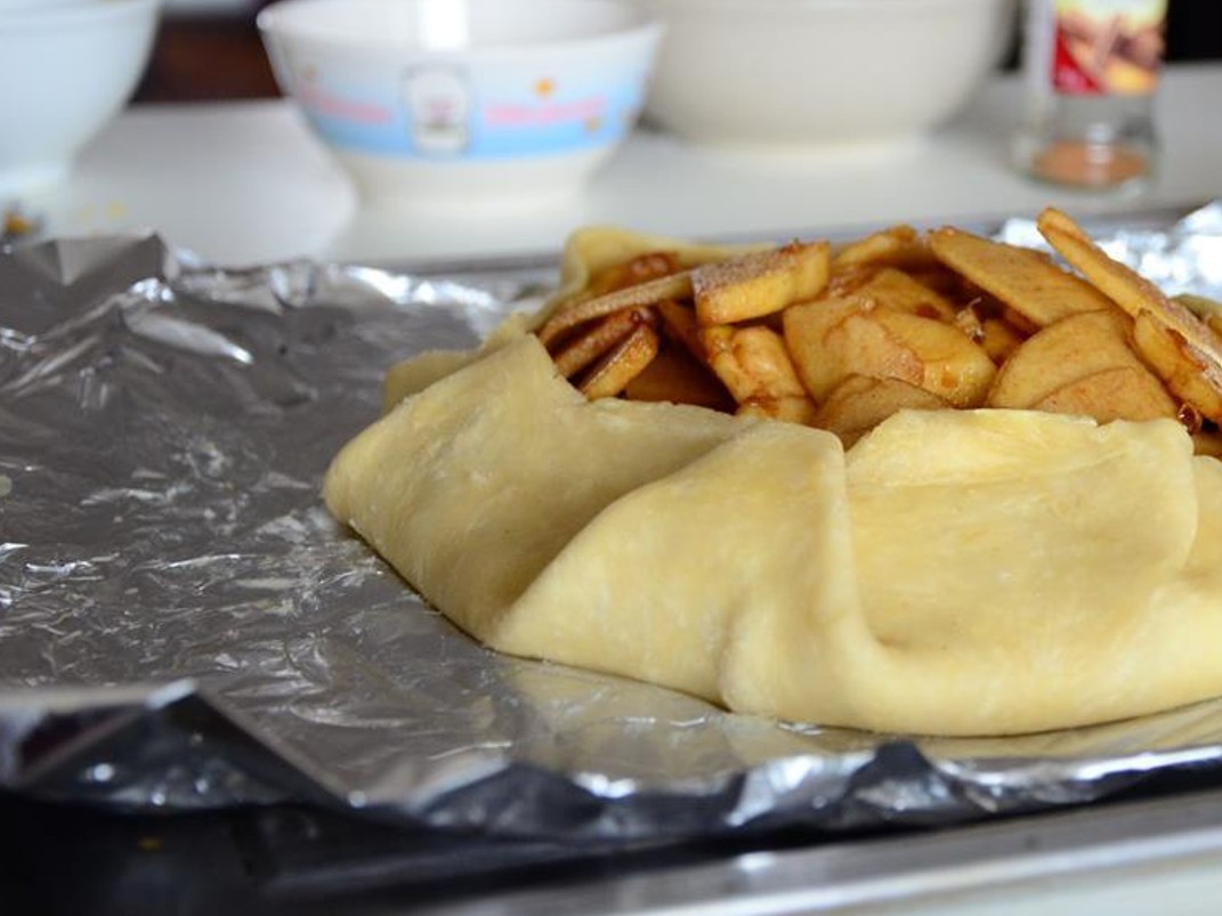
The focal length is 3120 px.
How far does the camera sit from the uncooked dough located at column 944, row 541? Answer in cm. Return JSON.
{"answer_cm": 64.1}
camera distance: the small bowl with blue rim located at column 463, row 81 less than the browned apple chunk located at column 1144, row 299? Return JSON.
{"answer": false}
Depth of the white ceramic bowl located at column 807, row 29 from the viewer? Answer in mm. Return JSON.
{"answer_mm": 910}
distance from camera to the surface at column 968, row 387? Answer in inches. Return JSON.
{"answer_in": 27.0}
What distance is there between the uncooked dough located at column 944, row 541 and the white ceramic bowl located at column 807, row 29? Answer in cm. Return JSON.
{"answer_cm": 30.2}
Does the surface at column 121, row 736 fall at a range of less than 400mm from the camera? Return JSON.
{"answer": false}
